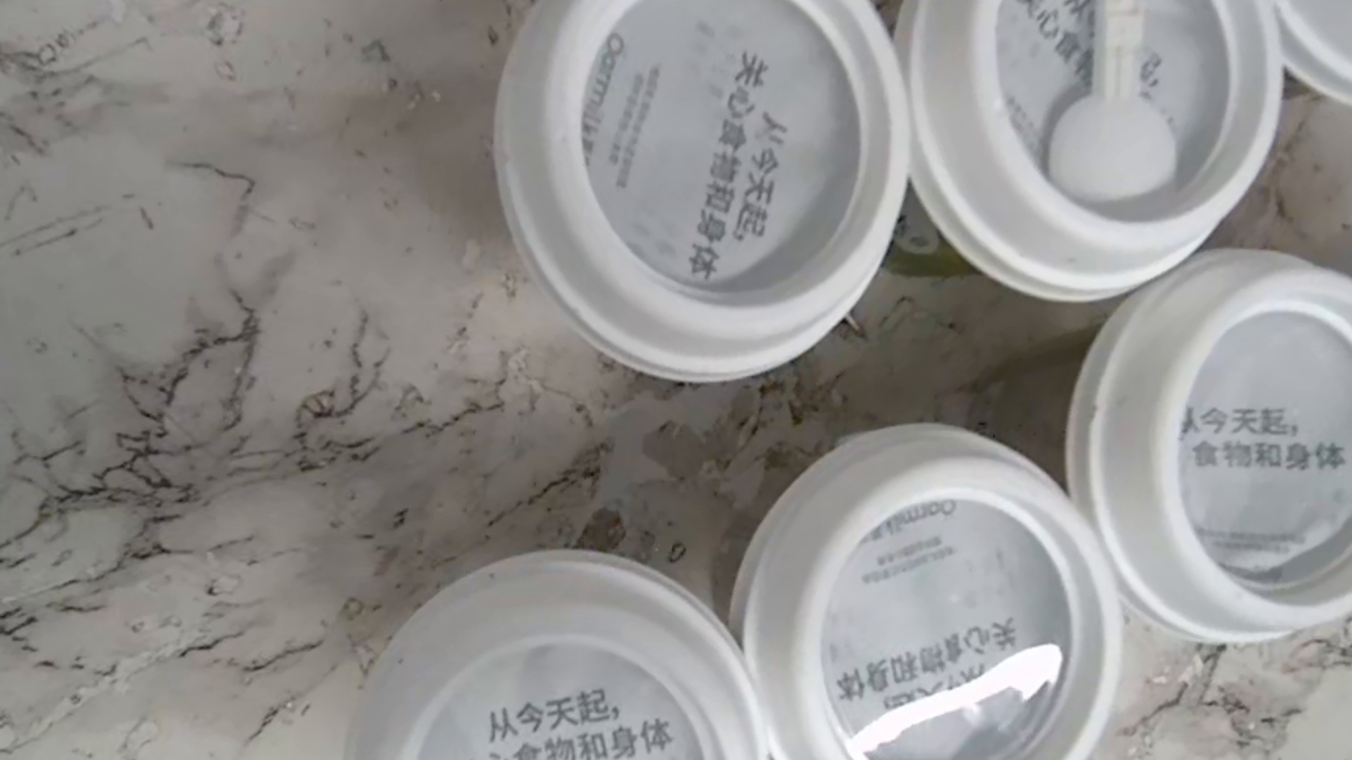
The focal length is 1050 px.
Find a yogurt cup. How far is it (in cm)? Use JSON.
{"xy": [699, 88], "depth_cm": 16.9}
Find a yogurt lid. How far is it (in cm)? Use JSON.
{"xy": [564, 727], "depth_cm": 16.5}
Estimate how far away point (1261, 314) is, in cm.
18.9
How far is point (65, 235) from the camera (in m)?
0.221
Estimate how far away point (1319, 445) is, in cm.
19.9
